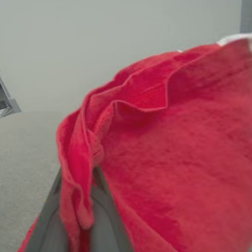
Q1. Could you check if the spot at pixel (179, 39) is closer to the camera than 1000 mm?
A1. Yep.

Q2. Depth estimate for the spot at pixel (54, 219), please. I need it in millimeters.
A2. Around 64 mm.

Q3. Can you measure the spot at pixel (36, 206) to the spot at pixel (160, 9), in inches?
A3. Around 21.3 in.

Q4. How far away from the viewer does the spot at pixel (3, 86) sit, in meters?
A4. Around 1.007 m.

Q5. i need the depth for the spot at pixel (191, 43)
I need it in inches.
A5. Around 23.1 in.

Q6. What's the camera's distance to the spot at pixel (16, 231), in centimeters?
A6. Around 20.4 cm.

